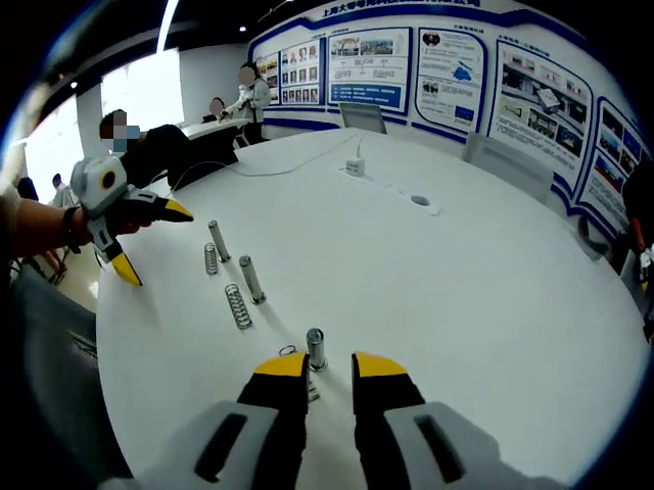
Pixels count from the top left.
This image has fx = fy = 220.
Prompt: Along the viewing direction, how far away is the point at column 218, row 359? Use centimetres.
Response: The depth is 16.0 centimetres.

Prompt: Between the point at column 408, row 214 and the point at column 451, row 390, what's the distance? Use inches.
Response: Roughly 11.2 inches in a straight line.

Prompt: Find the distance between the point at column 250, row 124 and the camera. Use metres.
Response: Roughly 1.978 metres.

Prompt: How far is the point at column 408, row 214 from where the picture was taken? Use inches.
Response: It's roughly 13.8 inches from the lens.

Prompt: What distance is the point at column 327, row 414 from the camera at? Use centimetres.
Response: 13.2 centimetres, roughly.

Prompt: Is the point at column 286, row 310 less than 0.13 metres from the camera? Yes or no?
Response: no

